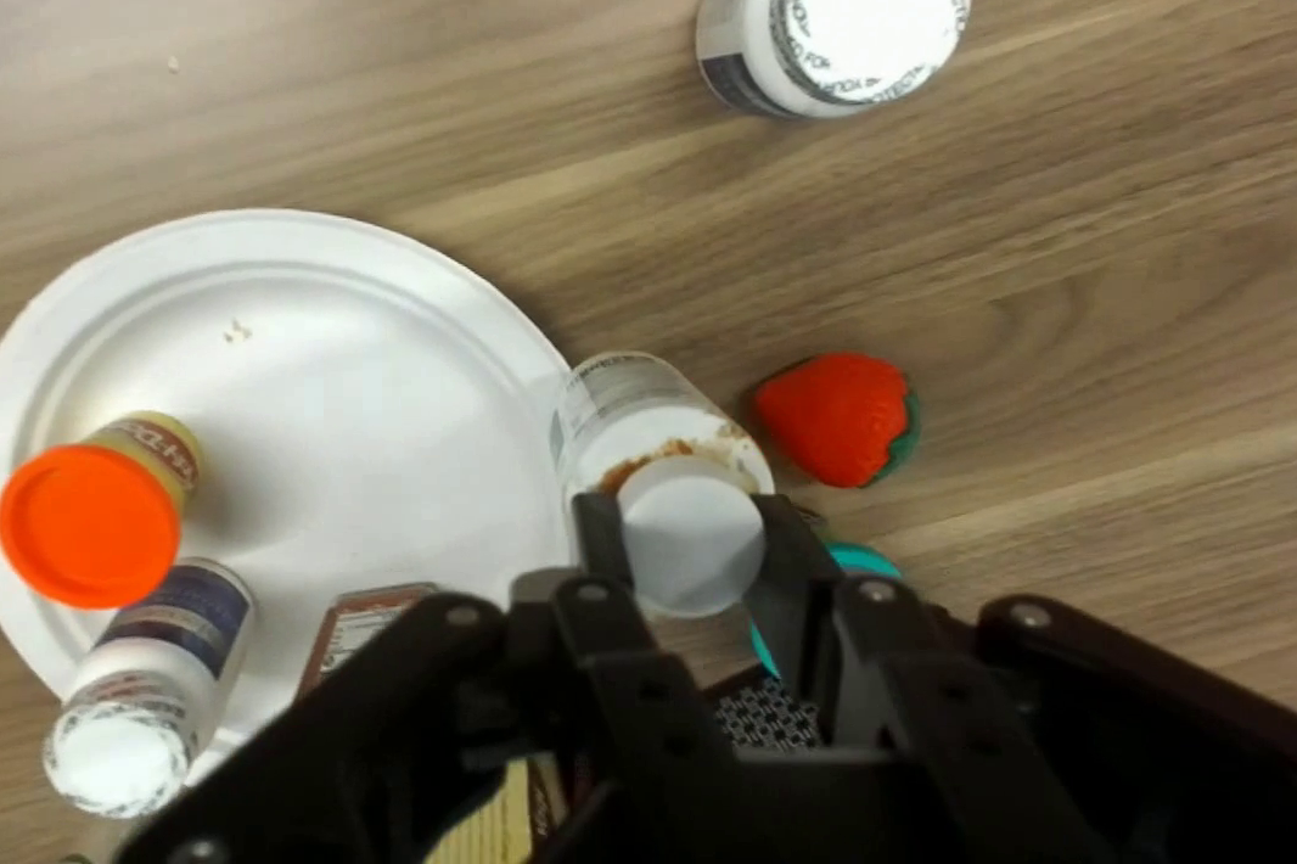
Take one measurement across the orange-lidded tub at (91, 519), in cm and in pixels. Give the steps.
Actual span ≈ 5.0 cm
Edge pixels: (77, 444), (143, 596)
Apparent span = √((143 - 77)² + (596 - 444)²) = 166 px
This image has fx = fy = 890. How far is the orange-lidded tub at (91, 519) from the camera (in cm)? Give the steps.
Distance = focal length · actual span / apparent span = 890 · 5.0 / 166 = 26.8 cm
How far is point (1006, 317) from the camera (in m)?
0.301
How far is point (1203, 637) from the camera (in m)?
0.348
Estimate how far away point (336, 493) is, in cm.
31.8
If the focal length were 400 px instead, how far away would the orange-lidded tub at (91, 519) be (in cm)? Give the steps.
Distance = focal length · actual span / apparent span = 400 · 5.0 / 166 = 12.0 cm
